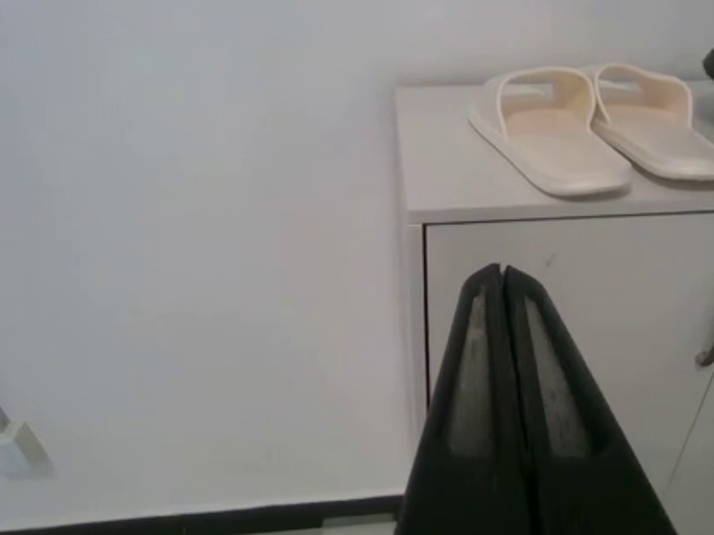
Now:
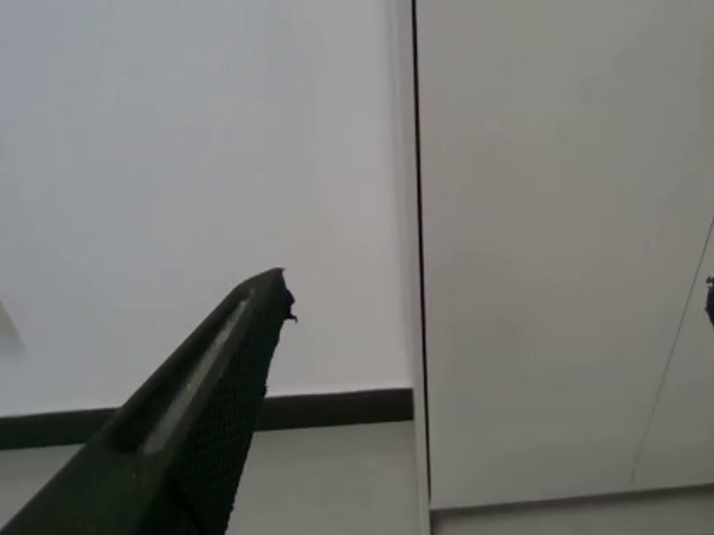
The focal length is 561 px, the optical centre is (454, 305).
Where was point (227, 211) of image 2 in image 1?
[245, 361]
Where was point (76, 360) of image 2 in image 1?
[103, 481]
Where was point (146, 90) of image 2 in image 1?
[171, 269]
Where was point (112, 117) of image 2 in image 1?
[140, 292]
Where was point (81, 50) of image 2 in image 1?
[112, 241]
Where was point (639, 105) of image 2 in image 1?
[621, 373]
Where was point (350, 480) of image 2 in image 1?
out of view
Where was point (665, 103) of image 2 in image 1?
[643, 369]
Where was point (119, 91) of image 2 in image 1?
[146, 272]
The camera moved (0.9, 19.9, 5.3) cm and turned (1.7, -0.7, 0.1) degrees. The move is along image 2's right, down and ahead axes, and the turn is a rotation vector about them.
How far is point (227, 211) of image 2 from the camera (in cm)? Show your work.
Match in image 1: (245, 361)
Lens distortion: small
With the camera's turn undone = (245, 361) rotated by (-1.7, 0.7, -0.1) degrees = (252, 378)
Parallax in y = 378 - 211 = 167 px
Pixels from centre = 378 - 305 = 73 px
Depth = (focal length * move down - pixels from centre * move ahead) / parallax = (561 * 19.9 - 73 * 5.3) / 167 = (11163.9 - 386.9) / 167 = 10777 / 167 = 64.5 cm
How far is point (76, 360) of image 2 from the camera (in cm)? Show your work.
Match in image 1: (103, 481)
Lens distortion: small
With the camera's turn undone = (103, 481) rotated by (-1.7, 0.7, -0.1) degrees = (109, 499)
Parallax in y = 499 - 360 = 139 px
Pixels from centre = 499 - 305 = 194 px
Depth = (focal length * move down - pixels from centre * move ahead) / parallax = (561 * 19.9 - 194 * 5.3) / 139 = (11163.9 - 1028.2) / 139 = 10135.7 / 139 = 72.9 cm
